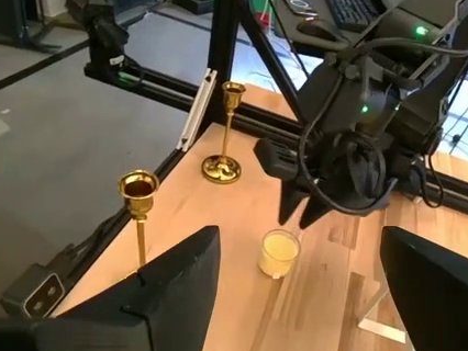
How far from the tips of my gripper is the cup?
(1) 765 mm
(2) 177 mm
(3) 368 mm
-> 3
